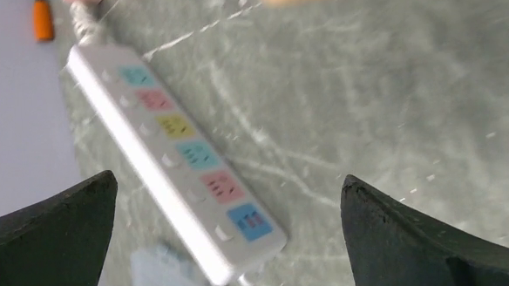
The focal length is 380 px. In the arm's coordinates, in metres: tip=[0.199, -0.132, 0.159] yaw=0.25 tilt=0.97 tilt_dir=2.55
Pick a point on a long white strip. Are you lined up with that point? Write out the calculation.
Long white strip: at (175, 162)
Spot straight below the gripper: (392, 129)
Error right in the image ≈ -0.169 m
Error up in the image ≈ -0.047 m
Image right, in the arm's axes = (cos(yaw), sin(yaw)) = (cos(0.25), sin(0.25)) = (0.969, 0.247)
Image up, in the arm's axes = (-sin(yaw), cos(yaw)) = (-0.247, 0.969)
Move = error right * image right + error up * image up = -0.169 * (0.969, 0.247) + (-0.047) * (-0.247, 0.969) = (-0.152, -0.087) m
New position = tip + move = (0.199, -0.132) + (-0.152, -0.087) = (0.047, -0.219) m
Length of the move = sqrt((-0.152)^2 + (-0.087)^2) = 0.175 m
Lined up (within 0.02 m)? 0.175 >= 0.02, so no
